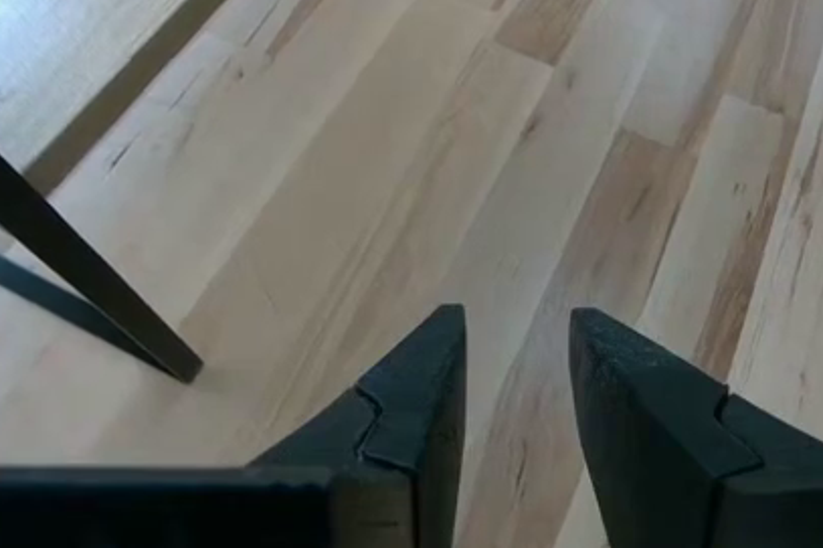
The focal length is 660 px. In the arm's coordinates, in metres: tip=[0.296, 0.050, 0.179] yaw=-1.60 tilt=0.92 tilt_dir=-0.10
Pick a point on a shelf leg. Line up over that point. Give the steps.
Shelf leg: pixel (31, 219)
Going straight down, the gripper lands at: (445, 522)
Gap right in the picture: about -0.105 m
Gap up in the picture: about 0.040 m
Picture right, in the arm's axes = (cos(yaw), sin(yaw)) = (cos(-1.60), sin(-1.60)) = (-0.029, -1.000)
Picture up, in the arm's axes = (-sin(yaw), cos(yaw)) = (1.000, -0.029)
Move = gap right * picture right + gap up * picture up = -0.105 * (-0.029, -1.000) + 0.040 * (1.000, -0.029) = (0.043, 0.104) m
Target = tip + move = (0.296, 0.050) + (0.043, 0.104) = (0.339, 0.154) m
Length of the move = sqrt(0.043^2 + 0.104^2) = 0.113 m
Lined up already (within 0.02 m)? 0.113 >= 0.02, so no
